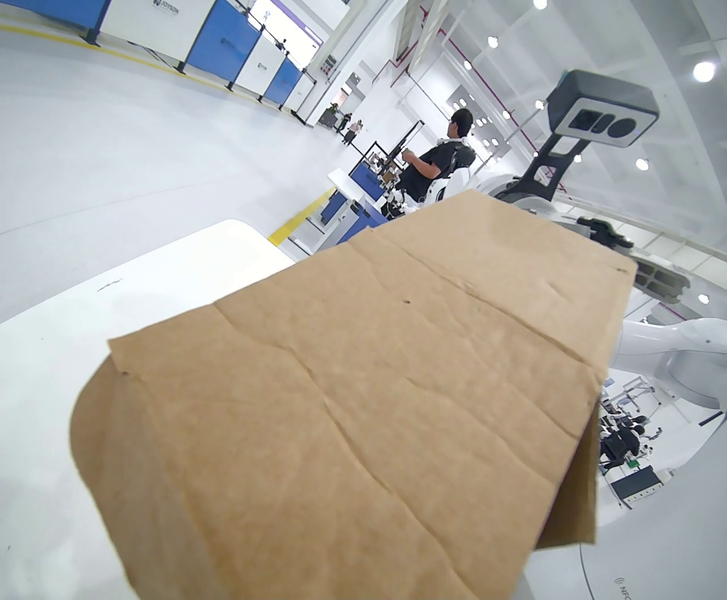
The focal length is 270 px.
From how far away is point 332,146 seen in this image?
5.885 meters

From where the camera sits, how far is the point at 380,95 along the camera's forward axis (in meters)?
5.874

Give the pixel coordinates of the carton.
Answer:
(363,398)

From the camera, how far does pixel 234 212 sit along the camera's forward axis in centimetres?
205.3

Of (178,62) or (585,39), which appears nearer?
(178,62)

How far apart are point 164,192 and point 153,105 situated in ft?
4.467

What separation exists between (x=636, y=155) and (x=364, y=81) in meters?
5.785

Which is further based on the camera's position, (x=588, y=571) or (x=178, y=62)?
(x=178, y=62)

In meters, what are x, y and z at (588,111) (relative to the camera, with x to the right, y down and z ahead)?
(0.158, -0.131, 0.167)

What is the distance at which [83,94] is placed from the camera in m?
1.631

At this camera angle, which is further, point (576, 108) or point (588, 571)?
point (588, 571)

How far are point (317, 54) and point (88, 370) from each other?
7.249 meters

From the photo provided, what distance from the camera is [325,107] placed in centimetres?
587.4

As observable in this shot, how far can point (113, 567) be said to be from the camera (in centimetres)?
17.4

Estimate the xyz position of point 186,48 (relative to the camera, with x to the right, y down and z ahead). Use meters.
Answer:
(-2.036, -3.149, 3.046)

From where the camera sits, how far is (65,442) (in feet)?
0.659

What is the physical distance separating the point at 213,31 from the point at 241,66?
2.807ft

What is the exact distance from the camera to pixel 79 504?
0.184 meters
